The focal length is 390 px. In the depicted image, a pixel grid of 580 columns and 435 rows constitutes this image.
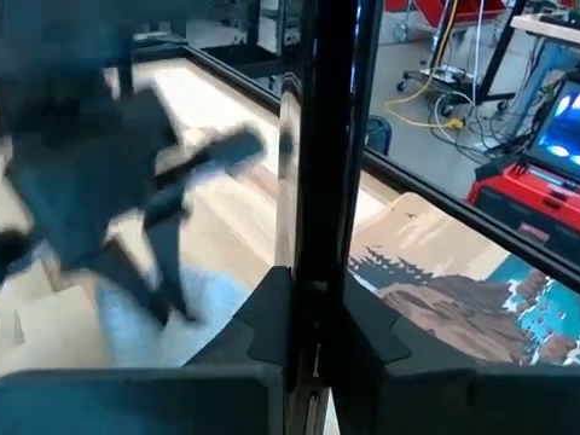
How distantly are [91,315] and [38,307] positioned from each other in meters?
0.039

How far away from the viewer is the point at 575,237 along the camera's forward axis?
4.270ft

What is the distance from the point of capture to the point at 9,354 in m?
0.239

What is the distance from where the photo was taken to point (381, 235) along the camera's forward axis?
1.167 feet

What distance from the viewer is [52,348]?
0.805ft

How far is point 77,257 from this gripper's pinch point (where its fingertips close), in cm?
14.1

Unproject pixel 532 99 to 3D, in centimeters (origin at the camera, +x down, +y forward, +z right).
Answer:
(-69.0, 238.5, 141.5)

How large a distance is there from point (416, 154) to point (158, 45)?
5.874 ft

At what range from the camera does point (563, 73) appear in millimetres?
2228

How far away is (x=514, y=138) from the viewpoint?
2.429m

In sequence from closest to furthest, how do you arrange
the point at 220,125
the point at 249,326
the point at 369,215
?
1. the point at 249,326
2. the point at 369,215
3. the point at 220,125

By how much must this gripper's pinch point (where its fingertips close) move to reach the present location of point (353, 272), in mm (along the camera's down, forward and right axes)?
(25, 212, 46)

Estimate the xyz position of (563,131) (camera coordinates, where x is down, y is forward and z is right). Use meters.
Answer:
(-0.441, 2.085, 1.393)

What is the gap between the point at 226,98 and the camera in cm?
59.1

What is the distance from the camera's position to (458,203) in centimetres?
40.1

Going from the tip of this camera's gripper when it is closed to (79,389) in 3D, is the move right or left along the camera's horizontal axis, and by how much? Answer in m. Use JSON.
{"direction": "left", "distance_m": 0.024}

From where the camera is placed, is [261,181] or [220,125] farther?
[220,125]

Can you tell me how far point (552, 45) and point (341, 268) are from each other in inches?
105.43

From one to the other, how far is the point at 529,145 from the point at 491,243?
220.7 centimetres

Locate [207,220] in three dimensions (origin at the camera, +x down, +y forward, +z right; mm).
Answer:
(3, 363, -77)

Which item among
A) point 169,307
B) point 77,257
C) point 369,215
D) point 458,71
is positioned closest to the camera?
point 77,257

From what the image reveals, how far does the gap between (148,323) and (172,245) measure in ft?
0.257

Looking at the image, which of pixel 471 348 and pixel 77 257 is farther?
pixel 471 348

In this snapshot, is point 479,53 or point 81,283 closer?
point 81,283

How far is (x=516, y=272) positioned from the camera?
0.336 metres

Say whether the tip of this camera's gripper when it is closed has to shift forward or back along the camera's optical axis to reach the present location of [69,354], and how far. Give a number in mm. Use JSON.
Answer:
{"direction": "forward", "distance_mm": 135}

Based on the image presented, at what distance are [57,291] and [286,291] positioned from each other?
0.262m
